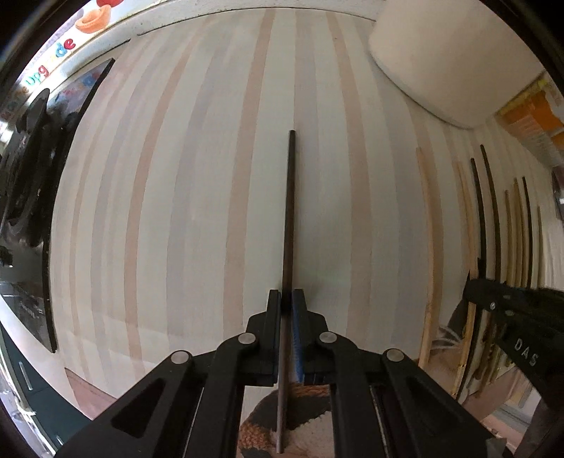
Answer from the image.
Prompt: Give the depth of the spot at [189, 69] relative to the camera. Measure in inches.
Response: Approximately 5.2 in

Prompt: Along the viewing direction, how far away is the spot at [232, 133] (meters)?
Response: Approximately 0.125 m

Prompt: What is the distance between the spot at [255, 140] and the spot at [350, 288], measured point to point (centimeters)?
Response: Approximately 10.5 cm

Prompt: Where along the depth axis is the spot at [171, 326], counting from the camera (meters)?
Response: Approximately 0.112 m

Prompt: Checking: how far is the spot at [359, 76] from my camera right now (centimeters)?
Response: Approximately 13.3 cm

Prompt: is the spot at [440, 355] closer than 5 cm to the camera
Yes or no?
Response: No

